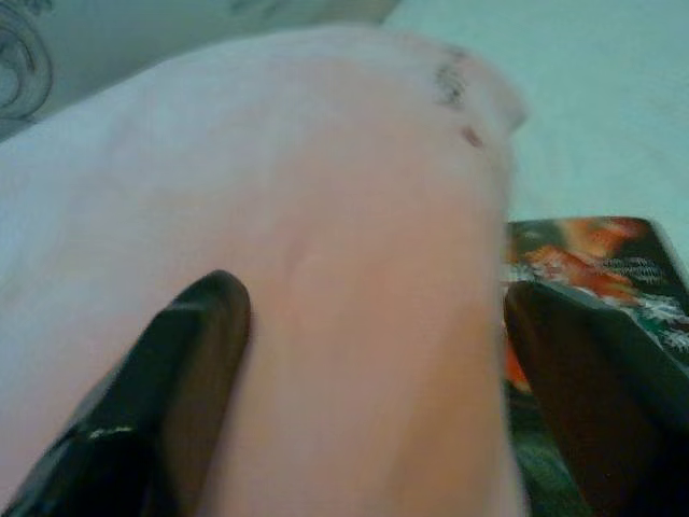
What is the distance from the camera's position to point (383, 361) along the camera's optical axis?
101 millimetres

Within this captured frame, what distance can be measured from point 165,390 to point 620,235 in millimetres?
275

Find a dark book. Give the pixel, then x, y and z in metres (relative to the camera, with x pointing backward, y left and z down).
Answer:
(604,268), at (-0.241, -0.145, 0.006)

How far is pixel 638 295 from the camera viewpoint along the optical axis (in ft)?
0.739

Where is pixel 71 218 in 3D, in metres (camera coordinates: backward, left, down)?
(-0.130, 0.081, -0.012)

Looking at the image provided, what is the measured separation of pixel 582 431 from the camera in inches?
2.92

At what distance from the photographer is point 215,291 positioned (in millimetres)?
88

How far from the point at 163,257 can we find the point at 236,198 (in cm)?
2.9

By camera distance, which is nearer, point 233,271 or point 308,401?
point 308,401

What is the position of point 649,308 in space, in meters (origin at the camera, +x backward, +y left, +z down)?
(-0.218, -0.155, 0.026)

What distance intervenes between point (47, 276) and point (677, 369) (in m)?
0.139

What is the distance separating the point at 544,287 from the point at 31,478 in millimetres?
96

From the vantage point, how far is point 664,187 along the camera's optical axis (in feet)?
1.058

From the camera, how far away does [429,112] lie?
6.50 inches

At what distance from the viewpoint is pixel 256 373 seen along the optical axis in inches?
3.78

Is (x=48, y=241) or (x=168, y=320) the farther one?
(x=48, y=241)

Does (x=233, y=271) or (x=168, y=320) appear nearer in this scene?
(x=168, y=320)

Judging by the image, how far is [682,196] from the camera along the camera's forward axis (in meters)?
0.313
